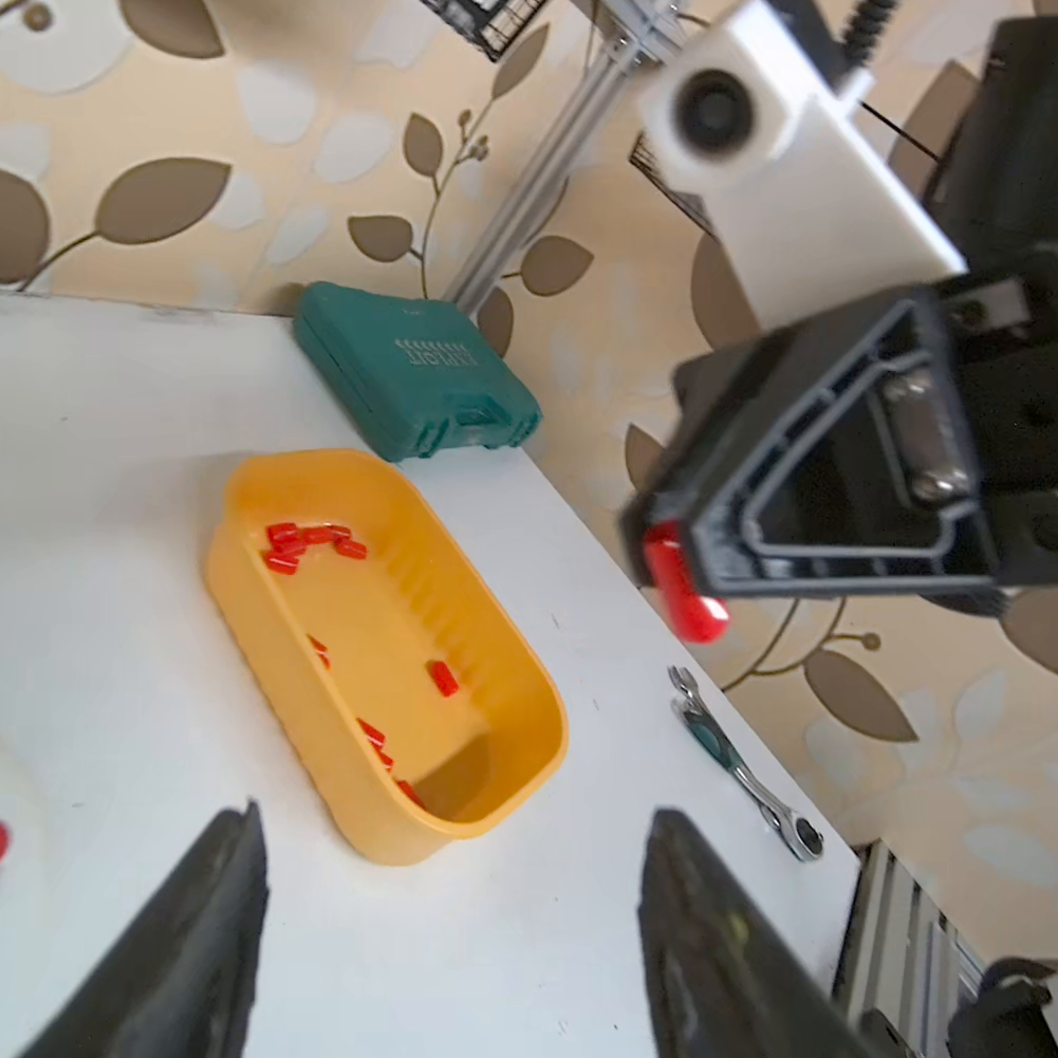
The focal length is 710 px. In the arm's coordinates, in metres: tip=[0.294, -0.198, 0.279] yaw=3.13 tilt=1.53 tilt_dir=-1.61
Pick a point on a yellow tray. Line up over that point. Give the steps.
Yellow tray: pixel (404, 608)
Where the gripper would land: below the image
Offset right in the image ~ 0.111 m
Offset up in the image ~ 0.337 m
Image right, in the arm's axes = (cos(yaw), sin(yaw)) = (cos(3.13), sin(3.13)) = (-1.000, 0.012)
Image up, in the arm's axes = (-sin(yaw), cos(yaw)) = (-0.012, -1.000)
Move = offset right * image right + offset up * image up = 0.111 * (-1.000, 0.012) + 0.337 * (-0.012, -1.000) = (-0.115, -0.336) m
Goal = tip + move = (0.294, -0.198) + (-0.115, -0.336) = (0.179, -0.534) m
Distance to move = sqrt((-0.115)**2 + (-0.336)**2) = 0.355 m
Lined up already (within 0.02 m)? 0.355 >= 0.02, so no
